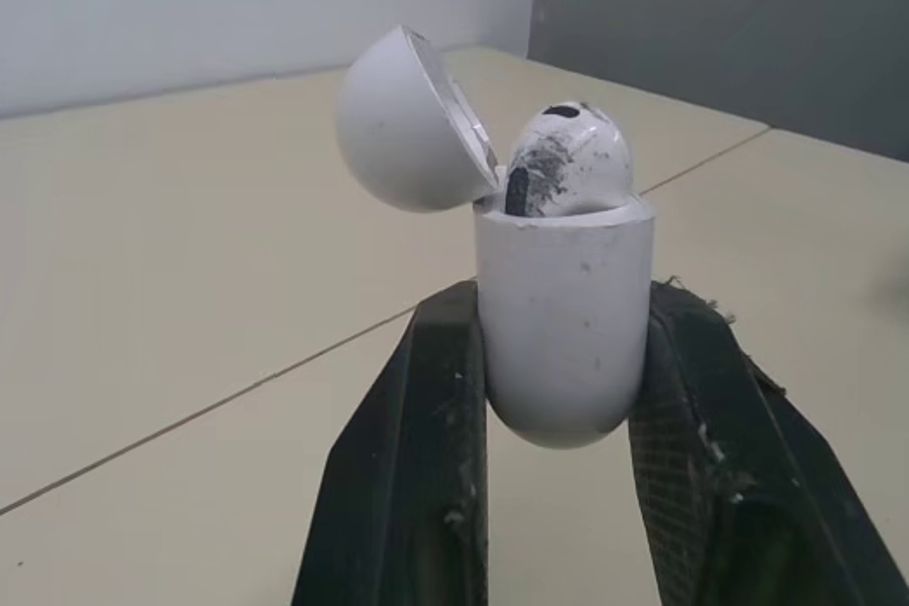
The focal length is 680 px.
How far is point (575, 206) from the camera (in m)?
0.072
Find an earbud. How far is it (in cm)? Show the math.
Position in the image: (572, 158)
Endpoints: (511, 159), (631, 159)
Apparent span = 631 − 511 = 120 px
Physical span ≈ 1.3 cm
Depth = focal length × physical span ÷ apparent span = 680 × 1.3 ÷ 120 = 7.4 cm
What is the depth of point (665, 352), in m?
0.073
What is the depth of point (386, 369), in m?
0.071
